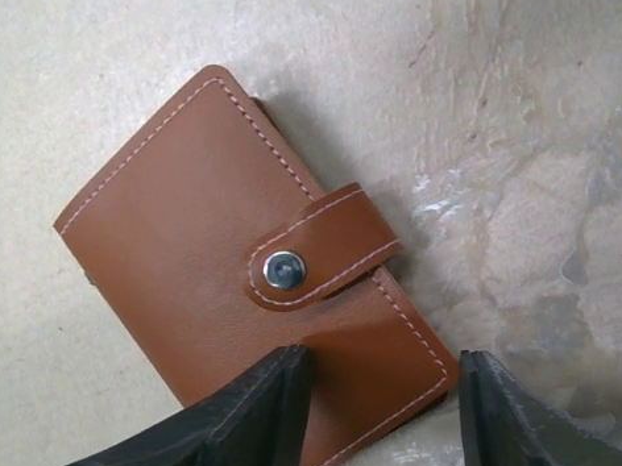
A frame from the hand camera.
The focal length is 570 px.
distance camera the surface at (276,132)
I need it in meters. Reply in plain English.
The surface at (276,132) has a depth from the camera of 0.148 m.
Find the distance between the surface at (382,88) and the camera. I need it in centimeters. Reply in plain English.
The camera sees the surface at (382,88) at a depth of 15.8 cm.
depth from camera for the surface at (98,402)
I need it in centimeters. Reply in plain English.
From where the picture was taken, the surface at (98,402) is about 20.4 cm away.
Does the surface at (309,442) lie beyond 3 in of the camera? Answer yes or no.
Yes
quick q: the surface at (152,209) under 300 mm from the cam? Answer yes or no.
Yes
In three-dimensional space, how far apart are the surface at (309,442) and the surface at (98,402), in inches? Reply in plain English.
The surface at (309,442) and the surface at (98,402) sit about 3.5 in from each other.
